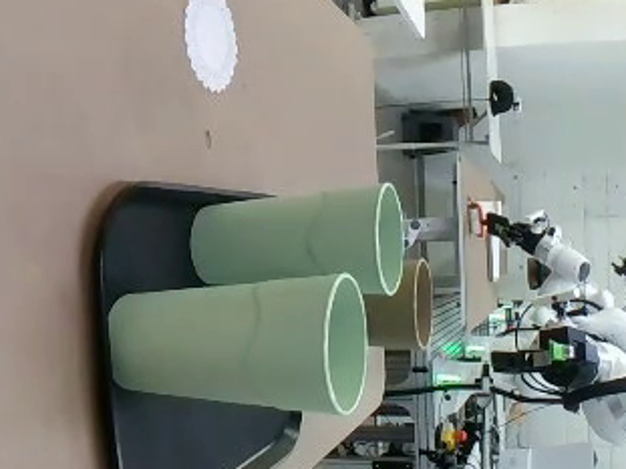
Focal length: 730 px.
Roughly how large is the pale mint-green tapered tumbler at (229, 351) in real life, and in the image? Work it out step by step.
Real size ~ 17.0 cm
Edge pixels: (111, 360), (366, 342)
Size in the image = sqrt((366 - 111)**2 + (360 - 342)**2) = 256 px
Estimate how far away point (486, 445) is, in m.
2.856
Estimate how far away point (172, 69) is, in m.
0.534
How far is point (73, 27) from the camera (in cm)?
40.9
